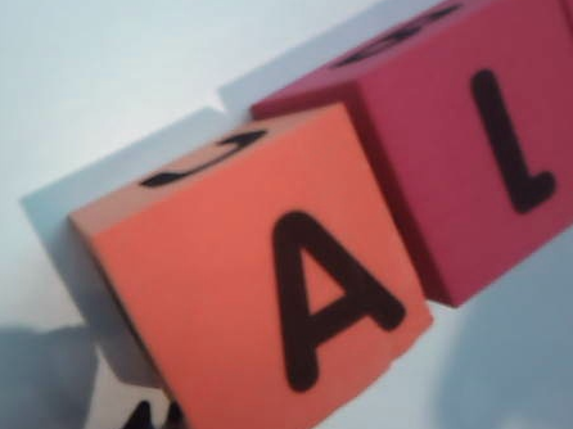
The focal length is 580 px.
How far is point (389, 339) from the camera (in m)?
0.111
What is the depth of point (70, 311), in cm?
14.3
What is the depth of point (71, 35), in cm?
14.0
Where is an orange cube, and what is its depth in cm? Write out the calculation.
Position in the image: (252, 258)
Endpoints: (148, 349), (389, 214)
Size in the image = √((389 − 148)² + (349 − 214)²) = 276 px
Actual size ≈ 5.1 cm
Depth = focal length × actual size / size in the image = 580 × 5.1 / 276 = 10.7 cm
